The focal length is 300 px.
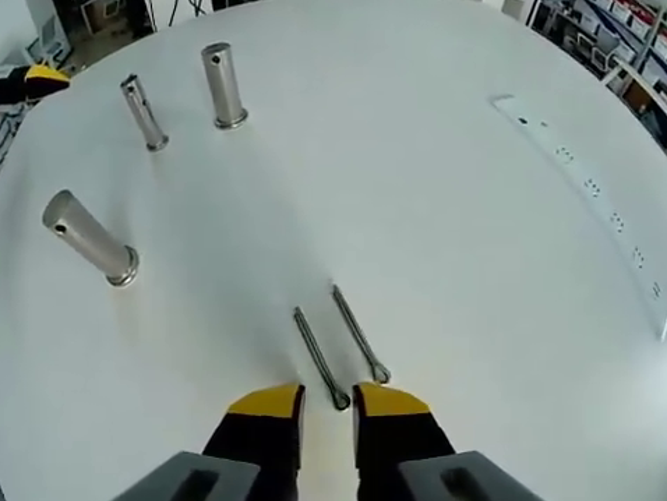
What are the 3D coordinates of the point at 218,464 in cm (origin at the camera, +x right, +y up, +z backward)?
(-2.7, -5.3, -5.5)

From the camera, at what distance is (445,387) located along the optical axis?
0.125 metres

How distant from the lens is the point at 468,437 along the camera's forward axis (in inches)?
4.46

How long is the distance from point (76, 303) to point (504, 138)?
347 millimetres

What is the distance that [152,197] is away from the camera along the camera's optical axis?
16.7 cm

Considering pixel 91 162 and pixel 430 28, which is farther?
pixel 430 28

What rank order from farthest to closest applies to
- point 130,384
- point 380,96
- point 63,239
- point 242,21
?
point 242,21 → point 380,96 → point 130,384 → point 63,239

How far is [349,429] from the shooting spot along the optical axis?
115 millimetres

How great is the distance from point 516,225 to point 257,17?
1.437ft

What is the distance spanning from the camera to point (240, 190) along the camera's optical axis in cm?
17.2

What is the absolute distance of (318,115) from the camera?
0.209 metres

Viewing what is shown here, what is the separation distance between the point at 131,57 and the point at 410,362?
19.50 inches

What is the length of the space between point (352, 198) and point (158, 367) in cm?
14.2

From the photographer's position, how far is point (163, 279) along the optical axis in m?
0.142

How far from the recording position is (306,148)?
0.625 ft

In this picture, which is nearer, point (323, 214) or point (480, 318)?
point (480, 318)

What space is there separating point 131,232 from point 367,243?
0.145 m

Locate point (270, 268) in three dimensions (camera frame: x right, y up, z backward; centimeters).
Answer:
(-3.2, -0.9, -14.9)

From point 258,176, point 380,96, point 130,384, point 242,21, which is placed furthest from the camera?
point 242,21

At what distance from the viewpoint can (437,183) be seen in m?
0.183

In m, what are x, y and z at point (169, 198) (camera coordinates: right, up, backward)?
(-0.105, 0.034, -0.167)

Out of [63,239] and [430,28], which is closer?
[63,239]

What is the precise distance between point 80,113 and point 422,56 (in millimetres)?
410
